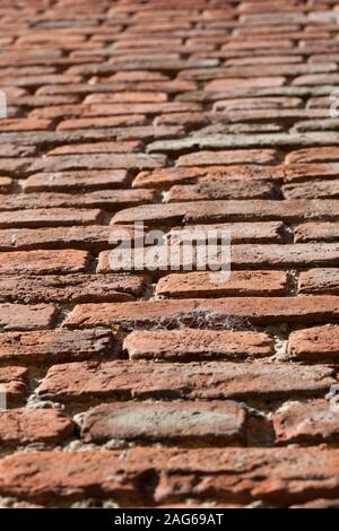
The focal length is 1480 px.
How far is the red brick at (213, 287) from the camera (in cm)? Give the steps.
Opposite edges: (155, 286), (288, 282)
True span ~ 23.3 cm
Apparent span = sqrt((288 - 155)**2 + (286 - 282)**2) = 133 px
Distance from the camera = focal length * true span / apparent span = 1480 * 23.3 / 133 = 259.3 cm
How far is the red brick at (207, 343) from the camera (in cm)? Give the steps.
Opposite edges: (122, 347), (273, 342)
True span ~ 24.7 cm
Apparent span = sqrt((273 - 122)**2 + (347 - 342)**2) = 151 px
Distance from the camera = focal length * true span / apparent span = 1480 * 24.7 / 151 = 242.1 cm
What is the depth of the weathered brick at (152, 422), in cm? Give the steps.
Opposite edges: (81, 424), (245, 424)
True span ~ 25.0 cm
Apparent span = 245 - 81 = 164 px
Distance from the camera = focal length * true span / apparent span = 1480 * 25.0 / 164 = 225.6 cm
